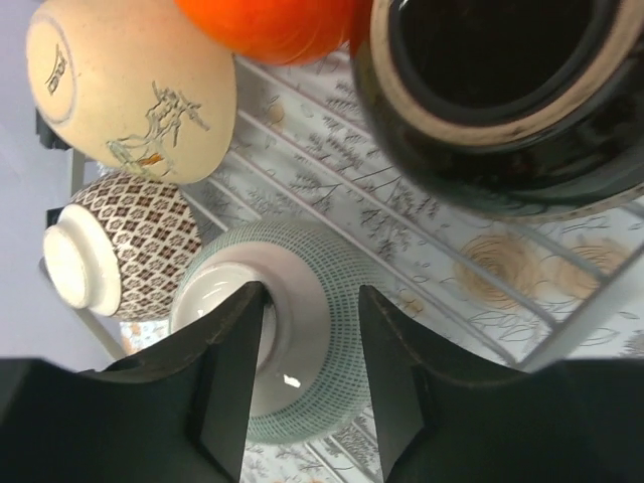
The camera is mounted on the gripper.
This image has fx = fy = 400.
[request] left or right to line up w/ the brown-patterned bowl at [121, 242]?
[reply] left
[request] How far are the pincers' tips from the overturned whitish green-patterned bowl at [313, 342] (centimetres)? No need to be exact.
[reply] Approximately 2 centimetres.
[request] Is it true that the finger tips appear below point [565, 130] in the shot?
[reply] Yes.
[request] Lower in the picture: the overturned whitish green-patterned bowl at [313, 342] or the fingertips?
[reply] In the picture, the overturned whitish green-patterned bowl at [313, 342] appears lower than the fingertips.
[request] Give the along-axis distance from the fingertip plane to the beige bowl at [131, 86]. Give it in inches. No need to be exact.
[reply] It's 3 inches.
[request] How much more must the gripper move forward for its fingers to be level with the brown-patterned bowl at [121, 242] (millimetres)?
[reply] Looks like 66 millimetres.
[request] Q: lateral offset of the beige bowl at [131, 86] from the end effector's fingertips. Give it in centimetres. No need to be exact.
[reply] 8 centimetres left, approximately.
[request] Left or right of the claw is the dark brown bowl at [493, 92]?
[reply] From what I can see, right.
